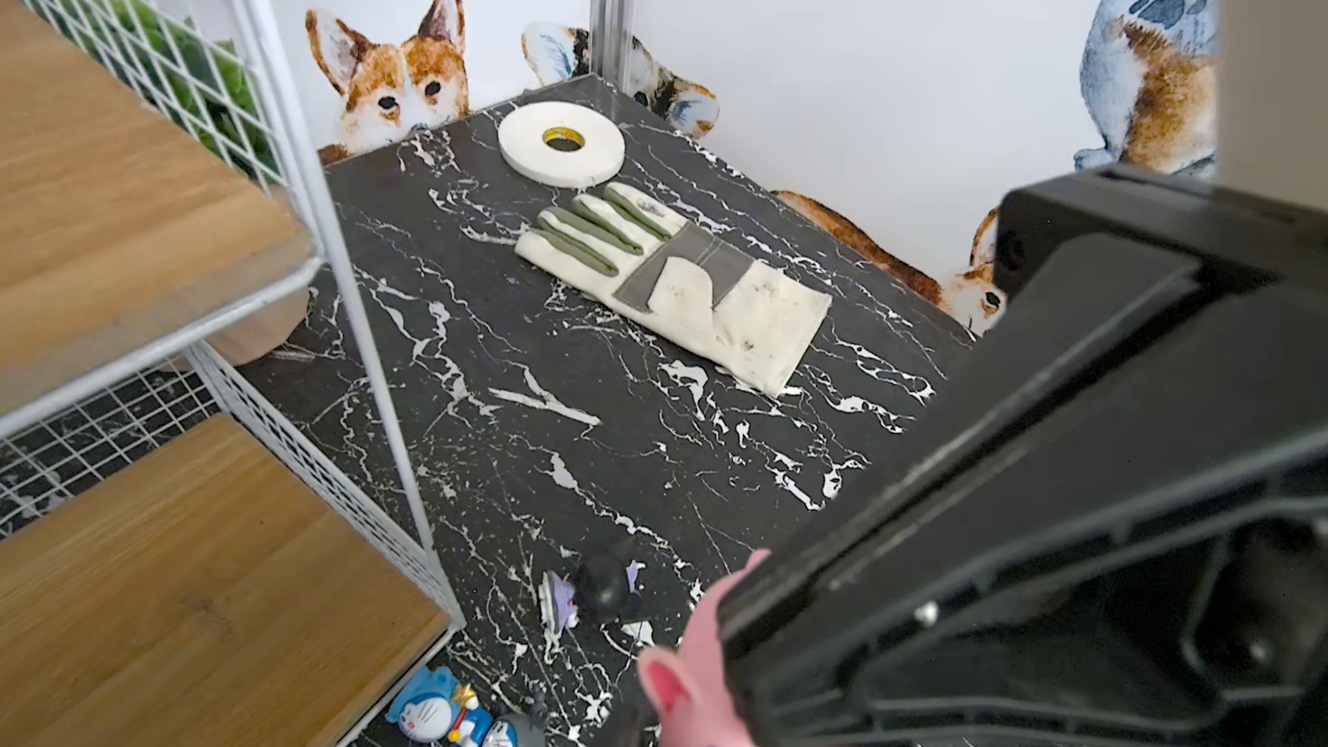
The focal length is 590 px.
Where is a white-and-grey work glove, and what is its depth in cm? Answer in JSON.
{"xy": [621, 246], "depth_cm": 52.7}
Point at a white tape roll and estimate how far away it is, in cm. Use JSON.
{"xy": [561, 142], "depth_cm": 60.0}
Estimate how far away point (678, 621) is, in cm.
36.6
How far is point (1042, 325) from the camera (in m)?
0.080
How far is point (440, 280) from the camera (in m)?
0.466
